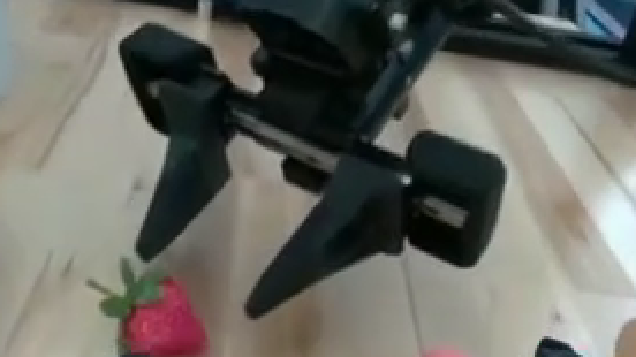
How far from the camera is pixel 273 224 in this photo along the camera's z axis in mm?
408

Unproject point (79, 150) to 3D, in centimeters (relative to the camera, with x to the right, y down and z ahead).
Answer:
(-14.1, -1.6, 43.5)

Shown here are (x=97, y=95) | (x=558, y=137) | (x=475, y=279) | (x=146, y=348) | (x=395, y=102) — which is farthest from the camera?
(x=558, y=137)

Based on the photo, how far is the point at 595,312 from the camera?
0.395m

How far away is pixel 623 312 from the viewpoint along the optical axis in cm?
40.0

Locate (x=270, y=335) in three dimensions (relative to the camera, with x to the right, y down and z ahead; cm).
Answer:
(-2.1, 7.0, 32.8)

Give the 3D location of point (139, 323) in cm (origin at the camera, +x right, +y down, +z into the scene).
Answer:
(-7.0, 5.7, 28.6)

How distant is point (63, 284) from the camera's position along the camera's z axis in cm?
32.8

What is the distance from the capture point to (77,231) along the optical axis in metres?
0.366

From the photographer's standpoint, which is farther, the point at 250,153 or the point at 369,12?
the point at 250,153

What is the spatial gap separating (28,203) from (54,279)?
0.065m

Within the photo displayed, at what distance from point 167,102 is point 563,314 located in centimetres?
22.5

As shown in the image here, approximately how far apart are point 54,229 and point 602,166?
39.3 cm

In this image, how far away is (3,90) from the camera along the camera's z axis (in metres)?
0.472

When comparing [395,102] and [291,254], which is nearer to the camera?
[291,254]

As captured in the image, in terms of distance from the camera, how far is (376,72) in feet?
1.069

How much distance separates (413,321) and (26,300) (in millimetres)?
179

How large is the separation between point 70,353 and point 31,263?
63 millimetres

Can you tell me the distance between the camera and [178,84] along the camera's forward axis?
1.123 feet

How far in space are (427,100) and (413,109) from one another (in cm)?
2.6

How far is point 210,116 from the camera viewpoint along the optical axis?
341 millimetres

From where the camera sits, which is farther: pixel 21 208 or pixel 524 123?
pixel 524 123

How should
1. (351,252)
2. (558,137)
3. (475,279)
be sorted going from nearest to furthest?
(351,252) < (475,279) < (558,137)
